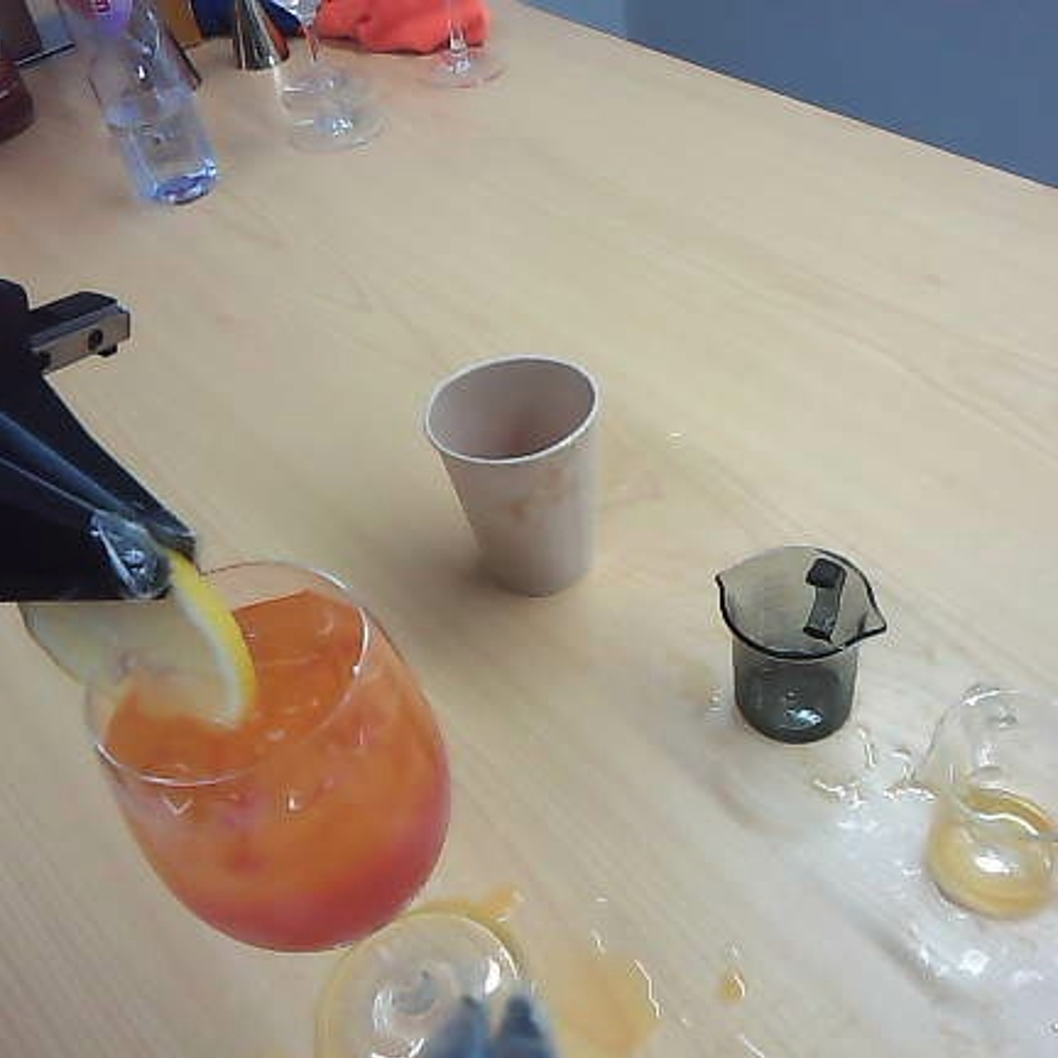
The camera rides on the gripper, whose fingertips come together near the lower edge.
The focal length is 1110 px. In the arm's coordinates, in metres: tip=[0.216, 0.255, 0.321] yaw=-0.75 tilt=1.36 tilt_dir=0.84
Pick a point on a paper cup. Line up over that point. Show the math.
Paper cup: at (508, 422)
Spot straight below the gripper: below the picture
Offset right in the picture ≈ -0.062 m
Offset up in the picture ≈ 0.377 m
Picture right, in the arm's axes = (cos(yaw), sin(yaw)) = (cos(-0.75), sin(-0.75)) = (0.732, -0.682)
Picture up, in the arm's axes = (-sin(yaw), cos(yaw)) = (0.682, 0.732)
Move = offset right × picture right + offset up × picture up = -0.062 × (0.732, -0.682) + 0.377 × (0.682, 0.732) = (0.212, 0.318) m
Target = tip + move = (0.216, 0.255) + (0.212, 0.318) = (0.428, 0.573) m
Distance to move = √(0.212² + 0.318²) = 0.382 m
Lined up already (within 0.02 m)? 0.382 ≥ 0.02, so no
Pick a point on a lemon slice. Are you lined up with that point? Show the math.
Lemon slice: at (182, 637)
Spot straight below the gripper: below the picture
Offset right in the picture ≈ -0.095 m
Offset up in the picture ≈ 0.125 m
Picture right, in the arm's axes = (cos(yaw), sin(yaw)) = (cos(-0.75), sin(-0.75)) = (0.732, -0.682)
Picture up, in the arm's axes = (-sin(yaw), cos(yaw)) = (0.682, 0.732)
Move = offset right × picture right + offset up × picture up = -0.095 × (0.732, -0.682) + 0.125 × (0.682, 0.732) = (0.016, 0.156) m
Target = tip + move = (0.216, 0.255) + (0.016, 0.156) = (0.232, 0.411) m
Distance to move = √(0.016² + 0.156²) = 0.157 m
Lined up (within 0.02 m)? 0.157 ≥ 0.02, so no
